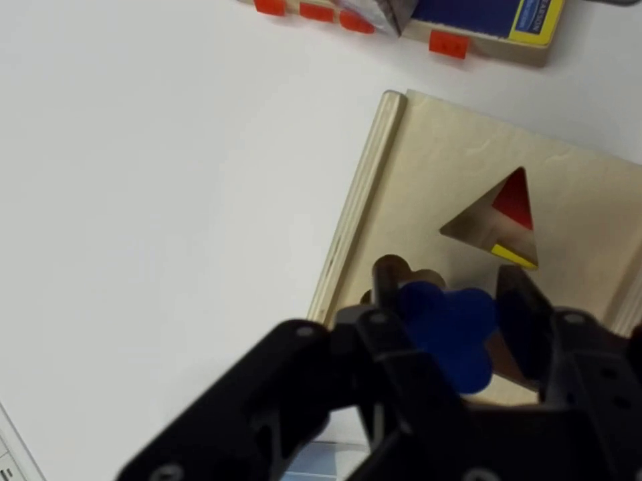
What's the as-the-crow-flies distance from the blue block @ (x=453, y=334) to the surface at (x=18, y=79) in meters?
0.502
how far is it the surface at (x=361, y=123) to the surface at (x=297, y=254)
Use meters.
0.119
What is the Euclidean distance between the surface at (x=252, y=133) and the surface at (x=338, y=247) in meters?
0.195
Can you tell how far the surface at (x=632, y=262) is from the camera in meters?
0.210
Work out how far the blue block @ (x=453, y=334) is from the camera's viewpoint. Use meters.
0.161
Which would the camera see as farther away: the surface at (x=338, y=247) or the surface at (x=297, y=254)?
surface at (x=297, y=254)
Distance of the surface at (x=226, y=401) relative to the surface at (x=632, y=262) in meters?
0.195
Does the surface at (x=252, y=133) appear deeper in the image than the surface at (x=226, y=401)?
Yes.
